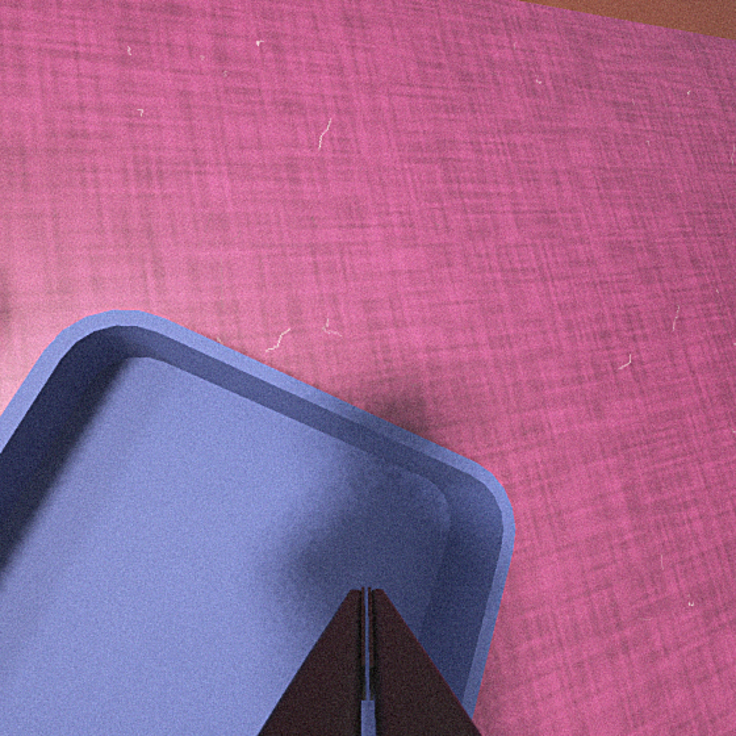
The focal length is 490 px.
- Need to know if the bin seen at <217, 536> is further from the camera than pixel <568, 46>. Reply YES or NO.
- NO
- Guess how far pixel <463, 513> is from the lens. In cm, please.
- about 26.1 cm
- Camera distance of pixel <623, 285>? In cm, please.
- about 36.6 cm
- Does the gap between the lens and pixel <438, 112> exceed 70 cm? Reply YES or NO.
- NO
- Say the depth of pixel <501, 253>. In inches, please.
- about 13.2 in
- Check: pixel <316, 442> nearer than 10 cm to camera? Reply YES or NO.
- NO
